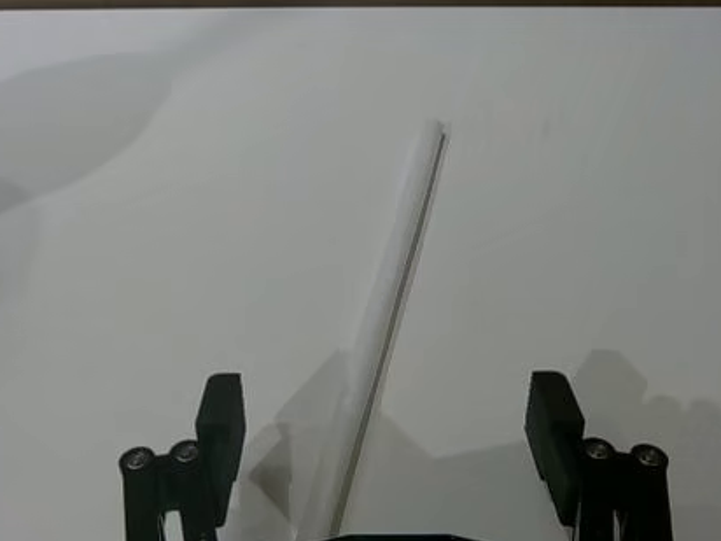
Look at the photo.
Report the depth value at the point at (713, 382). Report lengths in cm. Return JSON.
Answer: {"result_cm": 21.0}
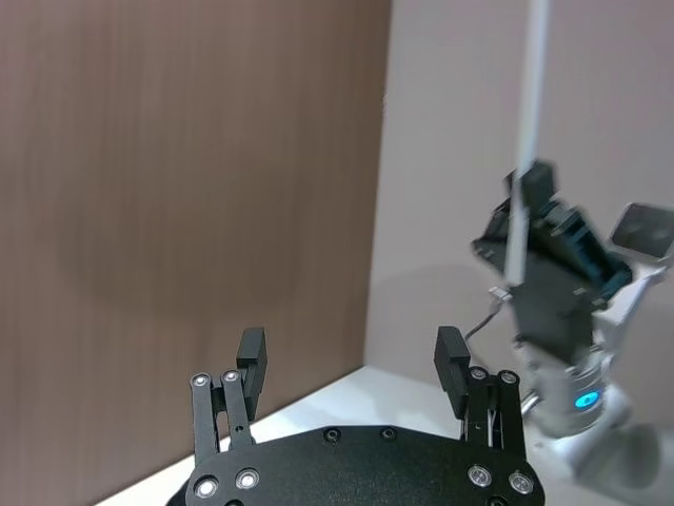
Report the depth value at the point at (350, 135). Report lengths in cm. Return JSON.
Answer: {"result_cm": 71.6}
